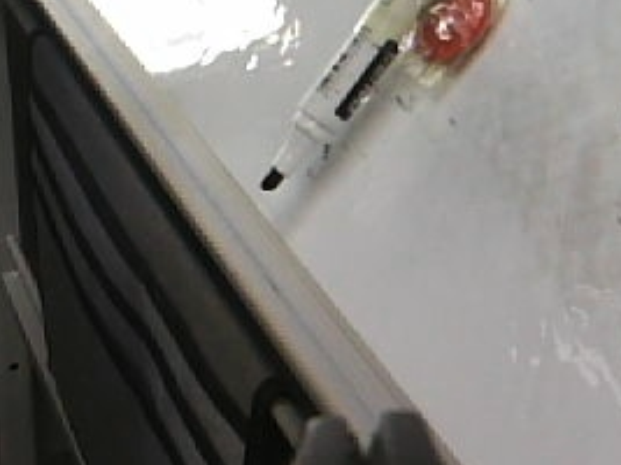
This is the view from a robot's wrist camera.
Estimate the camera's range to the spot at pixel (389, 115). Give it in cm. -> 35.9 cm.
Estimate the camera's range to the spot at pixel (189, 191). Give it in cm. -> 41.1 cm.
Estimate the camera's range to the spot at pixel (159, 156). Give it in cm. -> 43.4 cm.
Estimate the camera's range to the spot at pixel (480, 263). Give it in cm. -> 30.7 cm.
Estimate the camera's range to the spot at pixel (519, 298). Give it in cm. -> 29.3 cm.
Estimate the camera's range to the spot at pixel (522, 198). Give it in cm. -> 30.7 cm.
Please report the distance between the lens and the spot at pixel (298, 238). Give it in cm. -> 36.3 cm.
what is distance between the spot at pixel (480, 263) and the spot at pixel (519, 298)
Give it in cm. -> 1.8 cm.
